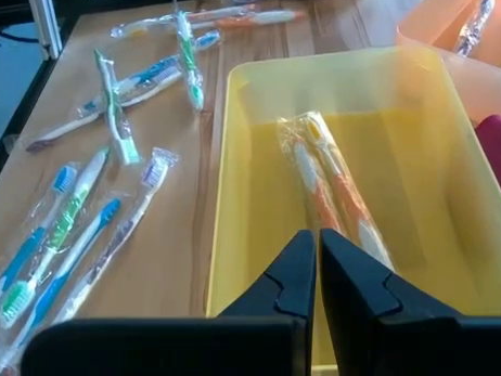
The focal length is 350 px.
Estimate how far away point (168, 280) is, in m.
0.276
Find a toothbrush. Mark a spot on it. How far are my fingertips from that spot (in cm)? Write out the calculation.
Where the fingertips would meet: pixel (321, 239), depth ≈ 10.9 cm
Toothbrush: pixel (16, 300), depth ≈ 26.7 cm
Ahead = object depth - fingertip depth = 26.7 - 10.9 = 15.8 cm
Right of the fingertips ≈ -21.9 cm
Down from the fingertips ≈ 7.4 cm
Distance = √(ahead² + right² + down²) = √(15.8² + (-21.9)² + 7.4²) = 28.0 cm
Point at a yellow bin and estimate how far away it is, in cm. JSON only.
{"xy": [381, 89], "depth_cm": 34.2}
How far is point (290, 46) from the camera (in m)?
0.437
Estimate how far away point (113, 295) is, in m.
0.273
